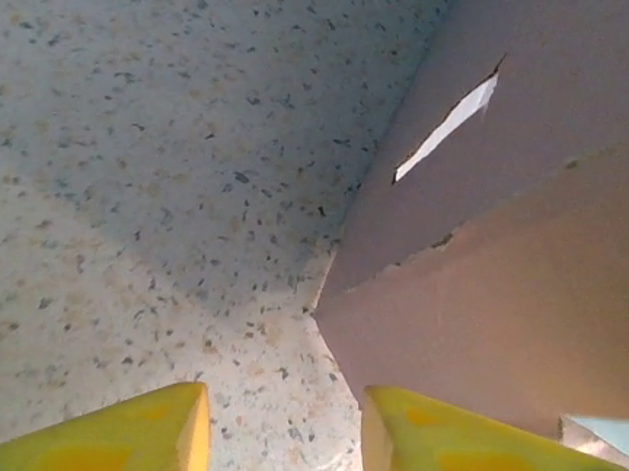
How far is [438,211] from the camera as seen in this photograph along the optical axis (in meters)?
0.107

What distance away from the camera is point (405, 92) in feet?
0.696

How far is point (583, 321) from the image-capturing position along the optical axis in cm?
7.7

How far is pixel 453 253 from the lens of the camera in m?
0.096

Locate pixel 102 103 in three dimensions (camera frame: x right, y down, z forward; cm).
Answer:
(-6.1, -3.8, 15.8)

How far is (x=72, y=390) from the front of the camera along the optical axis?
0.473 ft

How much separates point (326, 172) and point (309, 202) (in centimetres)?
1.3

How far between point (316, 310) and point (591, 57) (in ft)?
0.373

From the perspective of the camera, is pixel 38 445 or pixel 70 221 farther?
pixel 70 221

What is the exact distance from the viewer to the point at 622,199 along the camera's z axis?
6.5cm

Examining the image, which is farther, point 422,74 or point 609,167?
point 422,74

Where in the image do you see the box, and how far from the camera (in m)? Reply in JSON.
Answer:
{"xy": [513, 239], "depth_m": 0.082}

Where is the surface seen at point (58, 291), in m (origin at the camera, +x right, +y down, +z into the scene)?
(-0.067, 0.015, 0.146)

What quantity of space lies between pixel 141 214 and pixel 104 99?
1.38 inches

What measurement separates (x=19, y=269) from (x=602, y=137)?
13.4 cm

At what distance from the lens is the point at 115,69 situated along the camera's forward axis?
0.161m

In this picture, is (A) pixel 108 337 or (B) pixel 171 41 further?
(B) pixel 171 41

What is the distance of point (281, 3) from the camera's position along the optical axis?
0.629 feet
